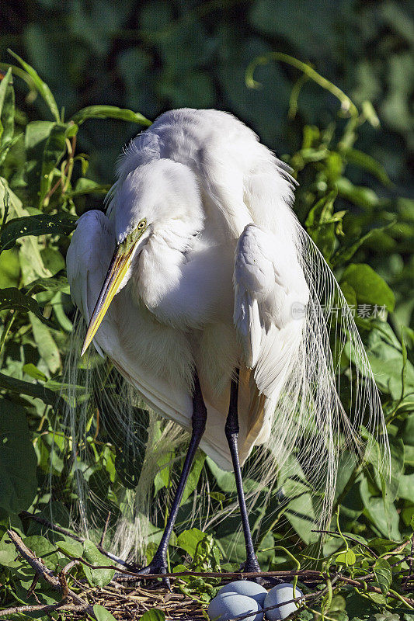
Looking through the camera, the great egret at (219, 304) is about 106.5 cm away.
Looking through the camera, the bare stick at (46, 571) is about 92.7 cm away.
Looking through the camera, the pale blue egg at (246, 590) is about 94.5 cm away.
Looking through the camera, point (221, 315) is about 107.8 cm away.
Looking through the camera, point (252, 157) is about 110.2 cm away.
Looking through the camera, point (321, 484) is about 115.9 cm away.
